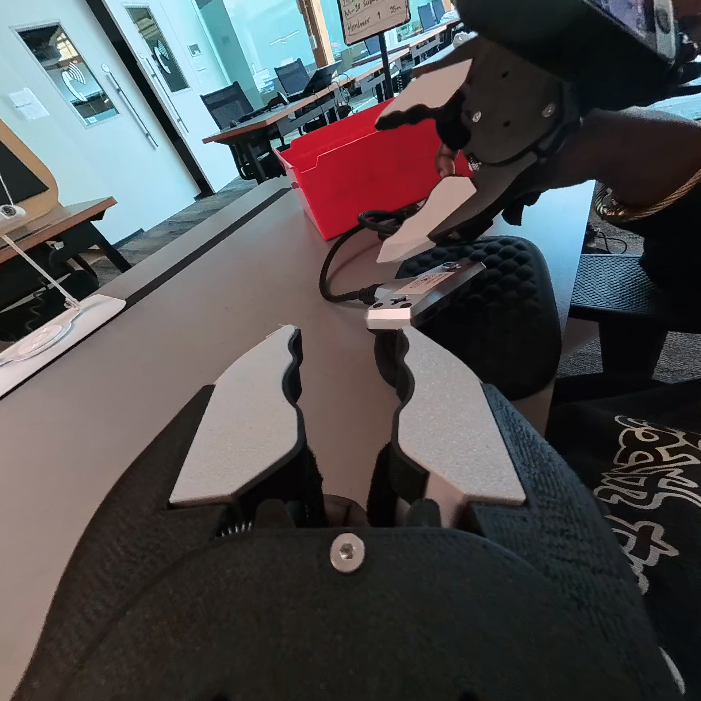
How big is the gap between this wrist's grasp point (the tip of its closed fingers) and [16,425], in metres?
0.42

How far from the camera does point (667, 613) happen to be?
10.4 centimetres

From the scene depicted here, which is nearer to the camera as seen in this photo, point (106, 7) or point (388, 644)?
point (388, 644)

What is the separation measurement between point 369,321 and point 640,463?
0.16 meters

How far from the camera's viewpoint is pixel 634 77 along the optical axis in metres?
0.14

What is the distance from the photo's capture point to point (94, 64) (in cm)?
337.7

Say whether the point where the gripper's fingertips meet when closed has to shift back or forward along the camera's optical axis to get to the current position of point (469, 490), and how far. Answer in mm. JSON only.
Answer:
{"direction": "back", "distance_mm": 81}

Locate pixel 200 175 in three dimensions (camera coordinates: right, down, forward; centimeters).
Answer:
(-229.9, -268.5, 450.1)

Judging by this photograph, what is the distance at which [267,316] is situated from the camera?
13.06 inches

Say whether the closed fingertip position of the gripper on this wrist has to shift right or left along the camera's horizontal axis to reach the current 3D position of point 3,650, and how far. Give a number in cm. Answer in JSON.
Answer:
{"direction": "left", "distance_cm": 19.4}

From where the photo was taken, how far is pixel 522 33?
0.12 meters

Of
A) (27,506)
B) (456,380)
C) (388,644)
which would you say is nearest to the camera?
(388,644)

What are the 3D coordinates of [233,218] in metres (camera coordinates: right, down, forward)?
(-0.263, -0.297, 0.662)

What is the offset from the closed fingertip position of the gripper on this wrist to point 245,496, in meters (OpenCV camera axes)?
(-0.022, 0.041, -0.081)

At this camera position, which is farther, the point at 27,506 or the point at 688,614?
the point at 27,506

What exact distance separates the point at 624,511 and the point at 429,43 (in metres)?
5.29

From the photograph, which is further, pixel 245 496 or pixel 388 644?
pixel 245 496

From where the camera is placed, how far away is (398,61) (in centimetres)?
331.5

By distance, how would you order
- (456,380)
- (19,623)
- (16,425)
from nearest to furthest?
(456,380) → (19,623) → (16,425)

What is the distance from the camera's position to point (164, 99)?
377.7 centimetres

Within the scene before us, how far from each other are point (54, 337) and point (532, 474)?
0.62 metres

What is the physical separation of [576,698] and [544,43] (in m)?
0.20

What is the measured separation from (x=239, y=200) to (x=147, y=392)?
0.64 m

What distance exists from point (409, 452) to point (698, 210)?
0.26m

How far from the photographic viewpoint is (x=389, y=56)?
306.6 cm

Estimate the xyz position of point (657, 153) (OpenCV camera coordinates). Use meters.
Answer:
(0.180, -0.116, 0.173)

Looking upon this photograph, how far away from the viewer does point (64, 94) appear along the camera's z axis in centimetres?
324.4
